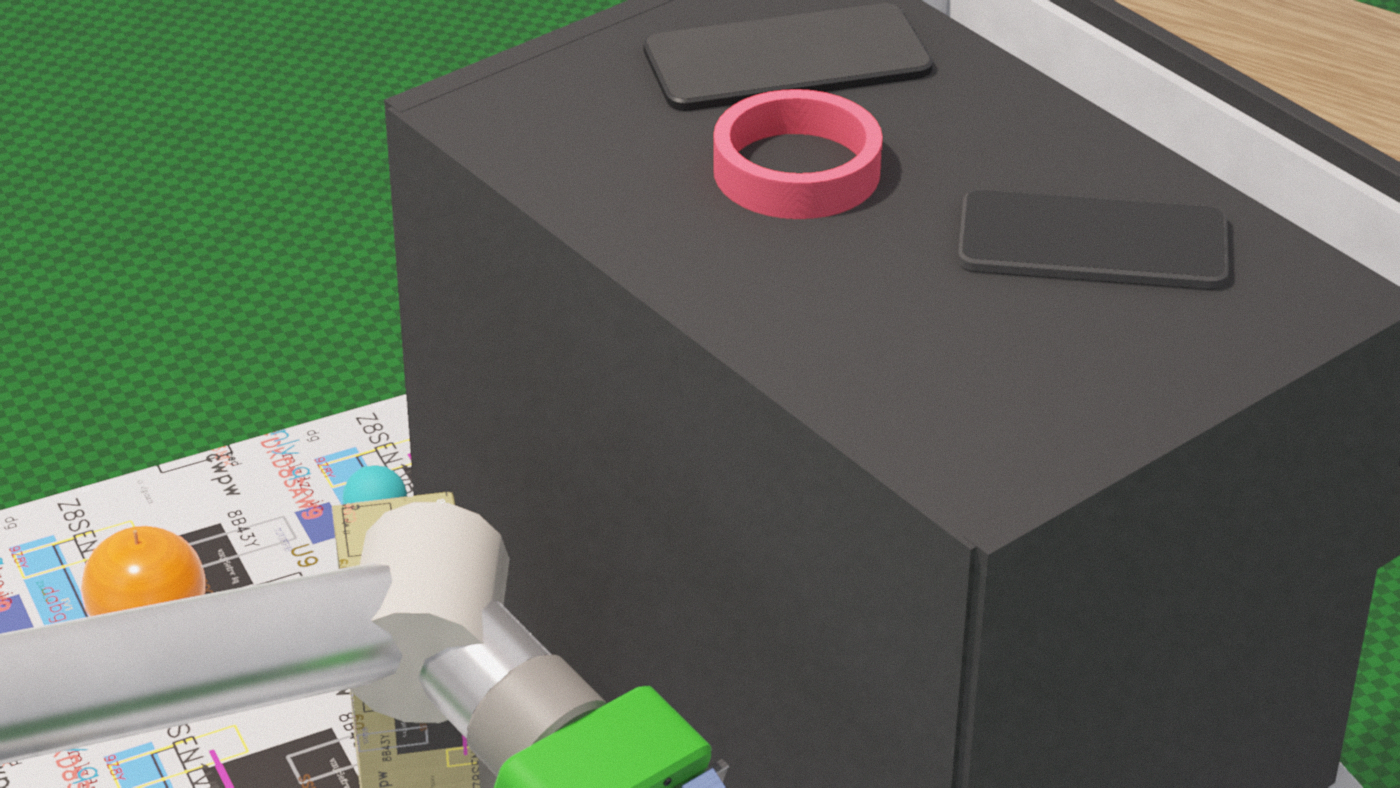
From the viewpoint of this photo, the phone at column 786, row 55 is 1.7 m away.
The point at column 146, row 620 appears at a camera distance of 1.4 m.
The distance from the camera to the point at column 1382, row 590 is 2.9 m.
